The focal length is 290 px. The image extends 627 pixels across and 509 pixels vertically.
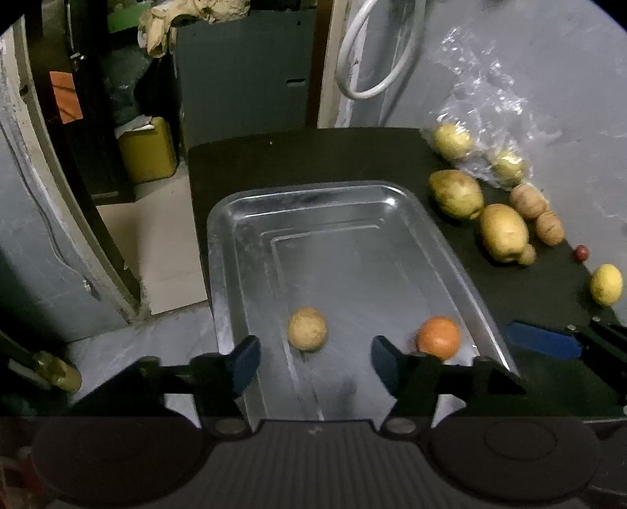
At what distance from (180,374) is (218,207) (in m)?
0.191

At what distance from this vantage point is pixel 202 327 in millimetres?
992

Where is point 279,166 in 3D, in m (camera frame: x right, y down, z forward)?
(-0.043, -0.121, 0.321)

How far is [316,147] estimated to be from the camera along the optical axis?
0.355 m

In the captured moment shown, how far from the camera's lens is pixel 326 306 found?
0.219 metres

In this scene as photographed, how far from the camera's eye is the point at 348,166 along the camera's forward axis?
337 millimetres

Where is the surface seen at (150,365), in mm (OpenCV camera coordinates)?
(-59, 34, 87)

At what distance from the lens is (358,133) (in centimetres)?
39.7

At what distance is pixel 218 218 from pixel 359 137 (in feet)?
0.835

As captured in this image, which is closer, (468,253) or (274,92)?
(468,253)

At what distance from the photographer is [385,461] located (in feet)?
0.152

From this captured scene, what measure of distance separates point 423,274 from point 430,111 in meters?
0.477

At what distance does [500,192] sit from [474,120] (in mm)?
116

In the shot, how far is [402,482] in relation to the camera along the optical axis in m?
0.040

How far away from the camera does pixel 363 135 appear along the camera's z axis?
1.295 feet

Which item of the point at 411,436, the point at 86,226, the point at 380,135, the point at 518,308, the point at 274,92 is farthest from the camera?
the point at 274,92

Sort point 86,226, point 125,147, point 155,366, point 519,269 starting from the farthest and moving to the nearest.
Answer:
point 125,147
point 86,226
point 519,269
point 155,366

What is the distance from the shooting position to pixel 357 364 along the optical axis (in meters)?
0.194

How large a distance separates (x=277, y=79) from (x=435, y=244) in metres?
0.937

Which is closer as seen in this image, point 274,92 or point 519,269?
point 519,269

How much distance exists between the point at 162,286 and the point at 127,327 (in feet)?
0.737

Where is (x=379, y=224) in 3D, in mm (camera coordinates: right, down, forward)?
(62, -44, 278)

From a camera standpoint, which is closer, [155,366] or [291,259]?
[155,366]
